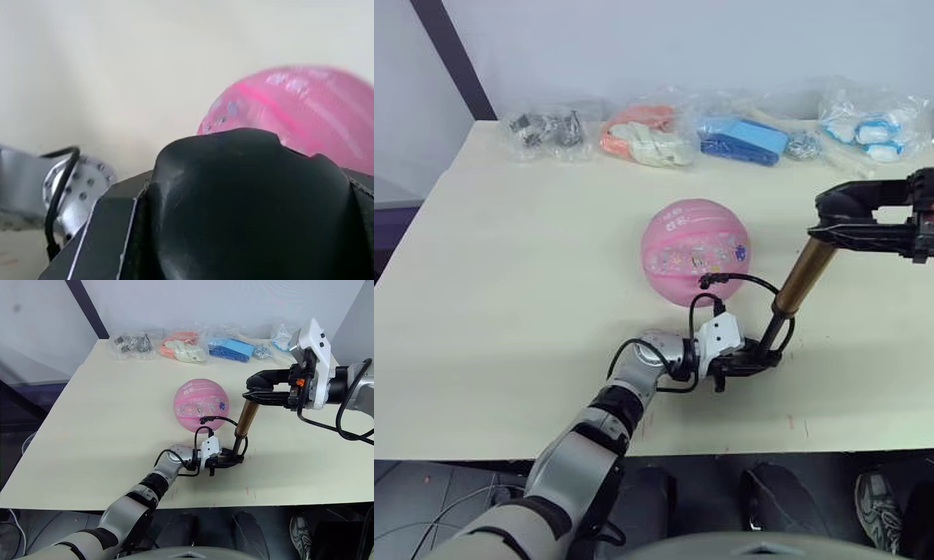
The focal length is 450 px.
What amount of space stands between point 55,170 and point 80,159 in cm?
2.1

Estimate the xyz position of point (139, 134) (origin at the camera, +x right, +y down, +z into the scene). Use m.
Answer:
(-0.053, -0.006, 0.501)

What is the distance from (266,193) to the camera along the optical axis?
7.4cm

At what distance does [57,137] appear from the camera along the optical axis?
50.0 centimetres

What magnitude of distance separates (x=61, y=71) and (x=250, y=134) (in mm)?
525

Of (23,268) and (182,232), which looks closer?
(182,232)

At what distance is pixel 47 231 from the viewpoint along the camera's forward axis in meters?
0.338

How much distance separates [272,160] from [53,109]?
48.5 centimetres

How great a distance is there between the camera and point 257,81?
12.38 inches

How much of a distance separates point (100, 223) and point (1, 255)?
377 millimetres

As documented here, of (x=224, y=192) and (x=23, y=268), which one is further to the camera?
(x=23, y=268)

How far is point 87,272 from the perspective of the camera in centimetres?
6.2

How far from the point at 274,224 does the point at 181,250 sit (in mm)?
15

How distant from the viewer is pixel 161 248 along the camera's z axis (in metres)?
0.070

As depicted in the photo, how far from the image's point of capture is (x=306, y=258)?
0.069m

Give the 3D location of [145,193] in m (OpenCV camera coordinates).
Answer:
(-0.007, 0.010, 0.081)

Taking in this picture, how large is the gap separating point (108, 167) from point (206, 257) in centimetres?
30.6

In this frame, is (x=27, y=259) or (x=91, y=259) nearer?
(x=91, y=259)

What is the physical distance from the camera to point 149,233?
0.075 metres

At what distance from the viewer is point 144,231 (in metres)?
0.075

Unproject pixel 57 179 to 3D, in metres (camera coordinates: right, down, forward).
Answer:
(-0.099, 0.031, 0.344)
